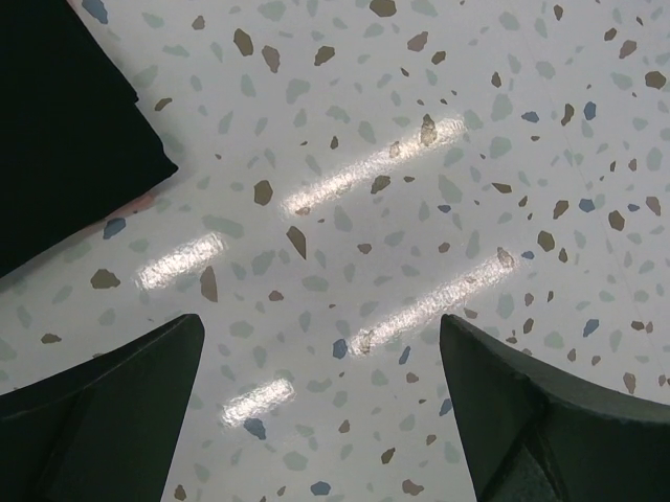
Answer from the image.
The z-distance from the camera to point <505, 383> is 9.0 centimeters.
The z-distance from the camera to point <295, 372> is 31.8 centimeters.
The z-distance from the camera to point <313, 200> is 31.5 centimeters.
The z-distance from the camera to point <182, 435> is 30.6 centimeters.
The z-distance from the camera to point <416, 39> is 32.2 centimeters.
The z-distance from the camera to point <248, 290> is 31.0 centimeters.
